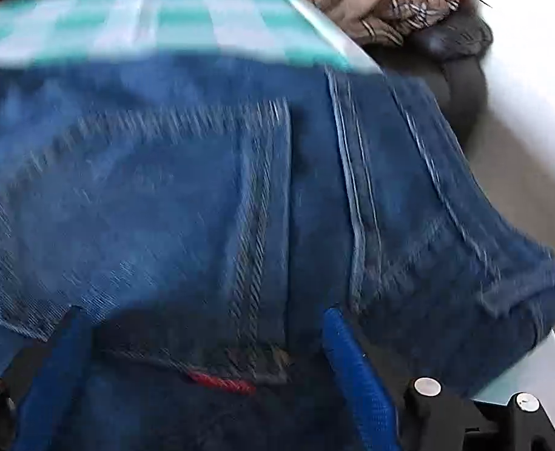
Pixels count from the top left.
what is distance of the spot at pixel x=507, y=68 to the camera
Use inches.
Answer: 30.2 inches
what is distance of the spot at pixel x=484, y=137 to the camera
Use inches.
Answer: 34.9 inches
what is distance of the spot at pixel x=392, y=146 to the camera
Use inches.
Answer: 7.8 inches
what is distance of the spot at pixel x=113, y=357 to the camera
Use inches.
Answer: 4.5 inches
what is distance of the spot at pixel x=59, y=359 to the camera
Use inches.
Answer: 3.2 inches
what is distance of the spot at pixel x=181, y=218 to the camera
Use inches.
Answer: 6.1 inches
